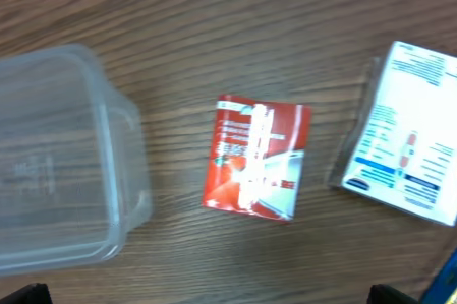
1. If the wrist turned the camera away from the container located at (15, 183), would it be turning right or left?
Right
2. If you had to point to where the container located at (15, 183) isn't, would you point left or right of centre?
Right
